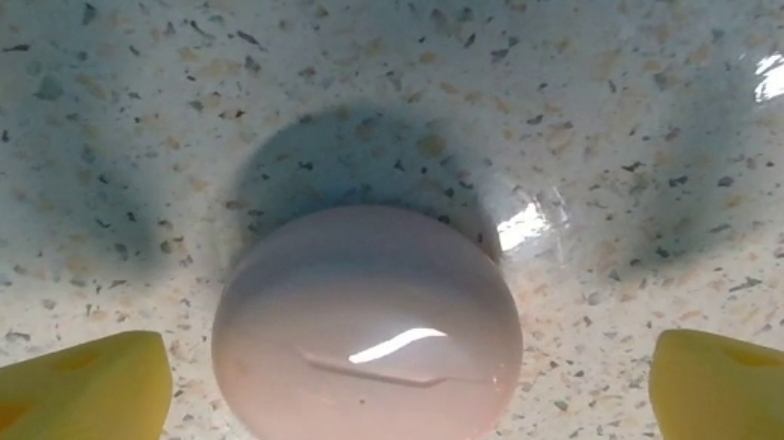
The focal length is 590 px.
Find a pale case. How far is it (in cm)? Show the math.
Location: (370, 338)
Endpoints: (211, 340), (522, 340)
Size in the image = 522 - 211 = 311 px
Physical size ~ 4.8 cm
Distance = focal length * physical size / size in the image = 590 * 4.8 / 311 = 9.1 cm
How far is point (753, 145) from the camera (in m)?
0.092
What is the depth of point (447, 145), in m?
0.093
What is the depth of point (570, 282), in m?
0.104
